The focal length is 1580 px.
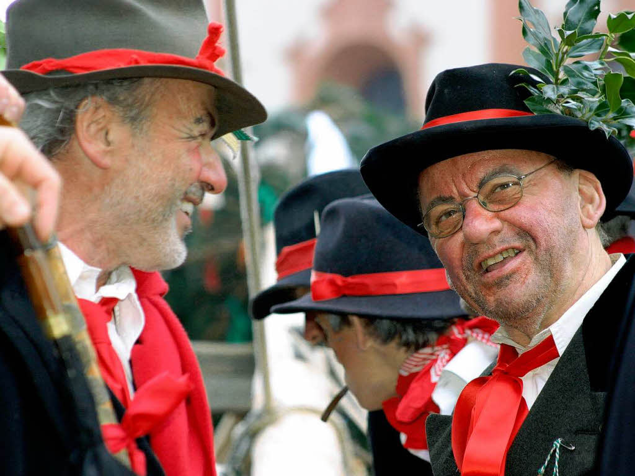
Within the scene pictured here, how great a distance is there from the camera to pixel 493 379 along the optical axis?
434 centimetres

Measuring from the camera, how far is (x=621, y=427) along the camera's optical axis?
10.9 ft

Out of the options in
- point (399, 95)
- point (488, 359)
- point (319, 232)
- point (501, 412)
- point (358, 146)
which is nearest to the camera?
point (501, 412)

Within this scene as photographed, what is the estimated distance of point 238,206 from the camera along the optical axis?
1519 cm

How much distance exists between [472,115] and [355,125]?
16.0 meters

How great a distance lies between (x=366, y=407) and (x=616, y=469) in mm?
2827

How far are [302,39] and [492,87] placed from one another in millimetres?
46380

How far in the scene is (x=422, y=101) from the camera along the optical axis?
50.2 meters

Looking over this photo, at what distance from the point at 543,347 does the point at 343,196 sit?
10.8ft

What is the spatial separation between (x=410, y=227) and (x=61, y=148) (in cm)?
143

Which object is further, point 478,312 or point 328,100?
point 328,100

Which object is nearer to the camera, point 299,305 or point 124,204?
point 124,204

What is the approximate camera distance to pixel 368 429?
22.1 ft

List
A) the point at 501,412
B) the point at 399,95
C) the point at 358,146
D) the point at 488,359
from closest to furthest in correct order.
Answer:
the point at 501,412 < the point at 488,359 < the point at 358,146 < the point at 399,95

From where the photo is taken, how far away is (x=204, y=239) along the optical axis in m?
14.7

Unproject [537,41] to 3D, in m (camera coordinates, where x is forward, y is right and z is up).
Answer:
(4.43, 0.61, 0.55)

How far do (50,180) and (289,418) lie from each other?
21.0 ft

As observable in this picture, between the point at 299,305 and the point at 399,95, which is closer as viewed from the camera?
the point at 299,305

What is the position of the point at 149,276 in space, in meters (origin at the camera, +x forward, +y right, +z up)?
(4.80, -0.51, -0.12)

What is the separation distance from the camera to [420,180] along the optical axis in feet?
16.0

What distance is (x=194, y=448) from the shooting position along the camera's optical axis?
4.44 meters

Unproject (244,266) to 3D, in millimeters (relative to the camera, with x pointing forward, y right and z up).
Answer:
(14461, -671, -263)

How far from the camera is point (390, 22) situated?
168 ft
